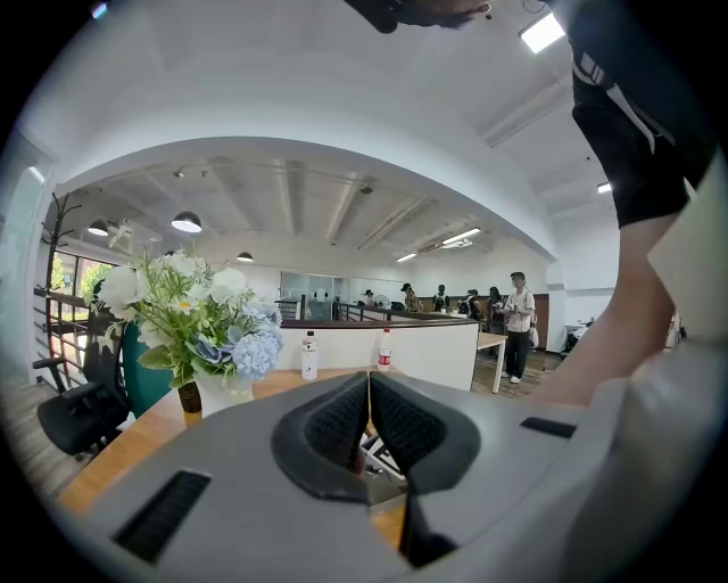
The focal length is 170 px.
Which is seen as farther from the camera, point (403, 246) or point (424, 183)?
point (403, 246)

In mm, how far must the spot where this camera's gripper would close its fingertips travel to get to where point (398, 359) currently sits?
939

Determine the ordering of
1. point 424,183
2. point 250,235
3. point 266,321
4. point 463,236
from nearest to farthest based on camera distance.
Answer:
point 266,321, point 424,183, point 463,236, point 250,235

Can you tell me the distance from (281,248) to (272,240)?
1.446 feet

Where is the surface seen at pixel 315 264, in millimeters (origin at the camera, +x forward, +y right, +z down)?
(5830, -1673, -894)

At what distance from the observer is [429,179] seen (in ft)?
3.895

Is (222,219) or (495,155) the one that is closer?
(495,155)

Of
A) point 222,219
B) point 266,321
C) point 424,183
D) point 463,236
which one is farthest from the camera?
point 222,219

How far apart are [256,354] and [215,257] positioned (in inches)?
276.66

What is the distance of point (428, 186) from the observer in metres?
1.263

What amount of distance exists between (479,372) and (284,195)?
569.5cm

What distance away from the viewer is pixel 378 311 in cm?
306.5

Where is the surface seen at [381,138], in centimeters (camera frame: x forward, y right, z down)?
(106.3, 13.9, -117.2)

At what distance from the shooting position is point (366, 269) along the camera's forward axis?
20.036 feet

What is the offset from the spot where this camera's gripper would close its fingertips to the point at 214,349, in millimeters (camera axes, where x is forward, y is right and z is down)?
(8, -139, -2)

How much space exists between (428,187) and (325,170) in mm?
2029

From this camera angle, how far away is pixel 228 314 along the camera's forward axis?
0.438 feet

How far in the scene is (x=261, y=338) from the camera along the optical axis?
14.3 cm

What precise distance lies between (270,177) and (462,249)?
553.2 centimetres

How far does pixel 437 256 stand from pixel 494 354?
141.73 inches

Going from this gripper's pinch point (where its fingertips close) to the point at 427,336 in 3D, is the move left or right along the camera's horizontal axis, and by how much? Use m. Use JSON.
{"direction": "right", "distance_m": 0.395}

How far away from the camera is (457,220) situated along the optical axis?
12.918ft

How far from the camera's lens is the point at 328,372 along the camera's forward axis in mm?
785

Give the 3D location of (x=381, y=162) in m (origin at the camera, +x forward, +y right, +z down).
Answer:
(1.058, 0.129, -0.918)

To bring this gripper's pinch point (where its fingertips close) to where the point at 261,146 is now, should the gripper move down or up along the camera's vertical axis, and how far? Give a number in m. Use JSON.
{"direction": "up", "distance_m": 1.025}

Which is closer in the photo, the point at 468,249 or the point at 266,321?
the point at 266,321

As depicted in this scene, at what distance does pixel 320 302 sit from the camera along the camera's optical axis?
6183 millimetres
